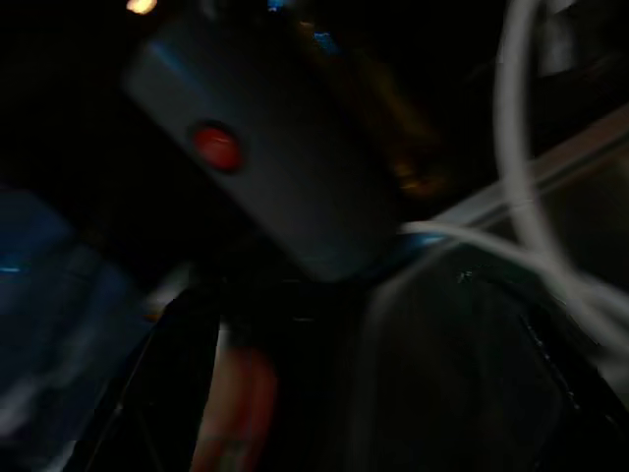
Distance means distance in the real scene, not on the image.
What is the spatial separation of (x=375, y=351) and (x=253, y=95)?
0.210m

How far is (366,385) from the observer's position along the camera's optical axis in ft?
0.881

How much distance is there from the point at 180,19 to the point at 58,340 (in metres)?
0.381

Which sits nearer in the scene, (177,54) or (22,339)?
(177,54)

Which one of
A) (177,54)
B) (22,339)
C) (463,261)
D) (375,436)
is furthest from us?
(22,339)

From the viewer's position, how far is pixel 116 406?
65 millimetres

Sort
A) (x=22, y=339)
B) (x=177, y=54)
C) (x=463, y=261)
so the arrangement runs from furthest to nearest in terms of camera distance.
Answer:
(x=22, y=339) → (x=463, y=261) → (x=177, y=54)

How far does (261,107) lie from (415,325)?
210mm

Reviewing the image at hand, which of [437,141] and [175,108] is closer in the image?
[175,108]

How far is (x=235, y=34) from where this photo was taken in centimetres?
28.5

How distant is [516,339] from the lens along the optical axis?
78mm

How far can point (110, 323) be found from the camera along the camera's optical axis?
1.555 feet

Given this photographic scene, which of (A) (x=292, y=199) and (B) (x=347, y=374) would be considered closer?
(B) (x=347, y=374)

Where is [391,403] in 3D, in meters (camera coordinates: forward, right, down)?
(0.269, 0.053, 0.121)

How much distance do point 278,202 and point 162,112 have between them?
11.7 centimetres

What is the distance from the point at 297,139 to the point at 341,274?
0.123 metres

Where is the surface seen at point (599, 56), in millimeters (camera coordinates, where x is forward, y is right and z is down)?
(296, 211, -124)

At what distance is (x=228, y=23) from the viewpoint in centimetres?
28.3

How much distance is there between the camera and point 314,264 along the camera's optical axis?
1.168 ft

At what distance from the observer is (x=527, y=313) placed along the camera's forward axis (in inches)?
3.02

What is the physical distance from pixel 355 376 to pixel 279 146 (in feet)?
0.575

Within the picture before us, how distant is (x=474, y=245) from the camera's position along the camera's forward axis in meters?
0.319

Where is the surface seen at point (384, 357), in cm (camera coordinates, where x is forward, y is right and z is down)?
(29.7, 5.3, 9.9)
